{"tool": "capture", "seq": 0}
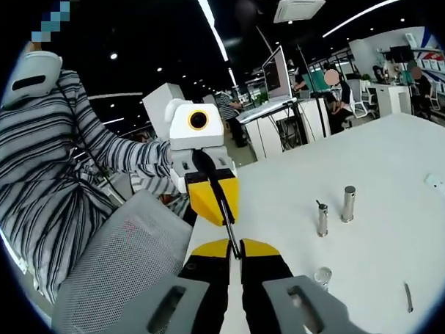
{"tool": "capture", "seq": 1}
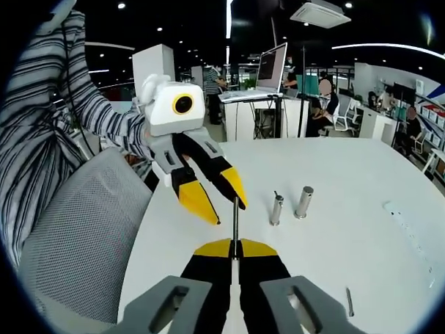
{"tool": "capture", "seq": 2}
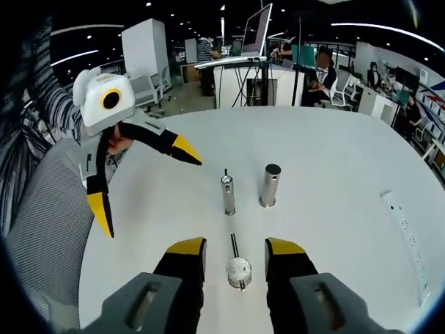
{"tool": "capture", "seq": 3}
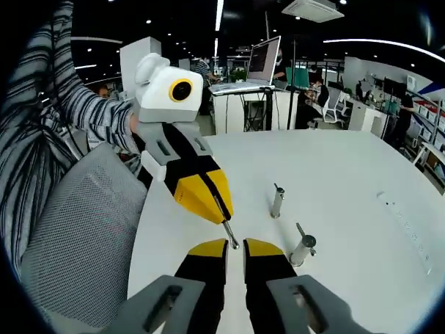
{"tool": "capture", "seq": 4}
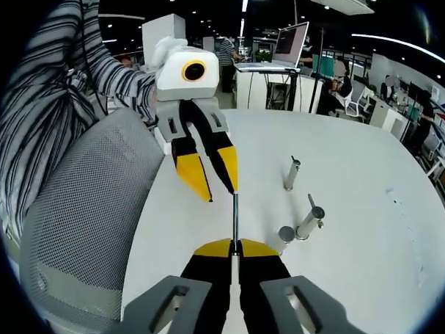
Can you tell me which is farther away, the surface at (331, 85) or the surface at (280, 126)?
The surface at (331, 85).
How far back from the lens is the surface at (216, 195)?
Roughly 0.27 meters.
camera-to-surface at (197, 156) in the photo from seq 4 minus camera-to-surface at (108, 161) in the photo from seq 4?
Roughly -0.08 meters.
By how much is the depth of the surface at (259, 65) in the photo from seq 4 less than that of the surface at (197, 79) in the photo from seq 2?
3.66 meters.
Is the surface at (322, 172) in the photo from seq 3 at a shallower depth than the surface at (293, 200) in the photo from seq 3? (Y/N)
N.
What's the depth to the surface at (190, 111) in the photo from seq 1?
Roughly 0.18 meters.
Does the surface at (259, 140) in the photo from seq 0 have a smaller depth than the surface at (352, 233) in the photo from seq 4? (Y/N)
N.
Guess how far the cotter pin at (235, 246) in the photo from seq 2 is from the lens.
Roughly 0.17 meters.
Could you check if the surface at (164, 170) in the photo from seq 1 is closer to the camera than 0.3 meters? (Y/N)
Y.
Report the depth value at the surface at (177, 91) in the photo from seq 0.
Roughly 4.05 meters.
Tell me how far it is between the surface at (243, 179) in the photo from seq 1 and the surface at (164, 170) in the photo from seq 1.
Roughly 0.25 meters.
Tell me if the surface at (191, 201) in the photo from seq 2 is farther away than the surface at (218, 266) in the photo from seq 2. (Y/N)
Y.
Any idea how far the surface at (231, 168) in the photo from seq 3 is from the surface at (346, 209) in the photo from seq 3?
Roughly 0.30 meters.
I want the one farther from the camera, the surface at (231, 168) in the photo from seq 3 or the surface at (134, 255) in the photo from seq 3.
The surface at (231, 168) in the photo from seq 3.
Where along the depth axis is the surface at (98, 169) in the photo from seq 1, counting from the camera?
Roughly 0.25 meters.
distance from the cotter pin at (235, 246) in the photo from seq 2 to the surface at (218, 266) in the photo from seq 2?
Roughly 0.03 meters.
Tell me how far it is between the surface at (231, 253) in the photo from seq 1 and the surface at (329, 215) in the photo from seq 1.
Roughly 0.27 meters.
